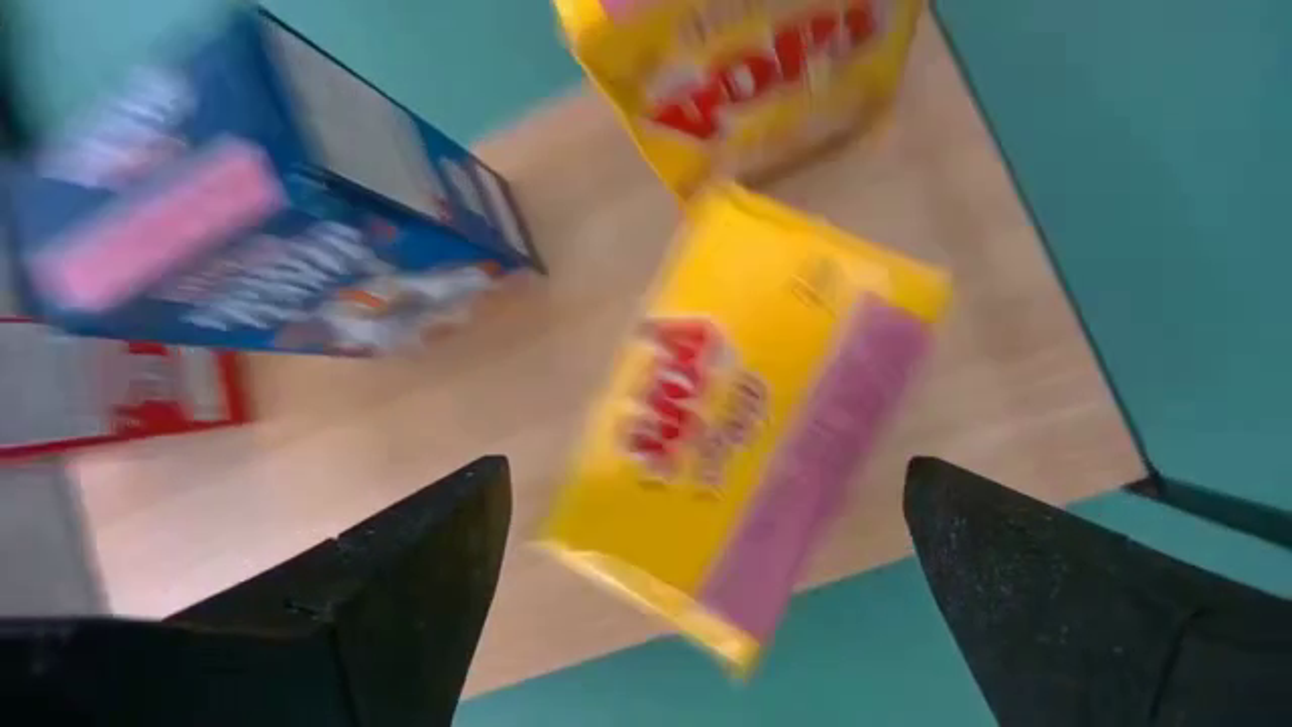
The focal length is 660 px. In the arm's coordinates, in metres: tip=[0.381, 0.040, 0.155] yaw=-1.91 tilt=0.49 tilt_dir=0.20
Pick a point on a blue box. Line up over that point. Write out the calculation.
Blue box: pixel (253, 213)
Where the gripper would land: (712, 483)
Gap right in the image ≈ -0.088 m
Gap up in the image ≈ 0.052 m
Image right, in the arm's axes = (cos(yaw), sin(yaw)) = (cos(-1.91), sin(-1.91)) = (-0.333, -0.943)
Image up, in the arm's axes = (-sin(yaw), cos(yaw)) = (0.943, -0.333)
Move = gap right × image right + gap up × image up = -0.088 × (-0.333, -0.943) + 0.052 × (0.943, -0.333) = (0.078, 0.066) m
New position = tip + move = (0.381, 0.040) + (0.078, 0.066) = (0.459, 0.106) m
Length of the move = √(0.078² + 0.066²) = 0.102 m
Lined up before the move (within 0.02 m)? 0.102 ≥ 0.02, so no
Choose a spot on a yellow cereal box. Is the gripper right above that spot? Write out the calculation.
Yellow cereal box: pixel (778, 344)
Where the gripper would land: (712, 483)
Gap right in the image ≈ 0.012 m
Gap up in the image ≈ 0.022 m
Image right, in the arm's axes = (cos(yaw), sin(yaw)) = (cos(-1.91), sin(-1.91)) = (-0.333, -0.943)
Image up, in the arm's axes = (-sin(yaw), cos(yaw)) = (0.943, -0.333)
Move = gap right × image right + gap up × image up = 0.012 × (-0.333, -0.943) + 0.022 × (0.943, -0.333) = (0.017, -0.019) m
New position = tip + move = (0.381, 0.040) + (0.017, -0.019) = (0.398, 0.021) m
Length of the move = √(0.017² + (-0.019)²) = 0.025 m
Lined up (within 0.02 m)? 0.025 ≥ 0.02, so no
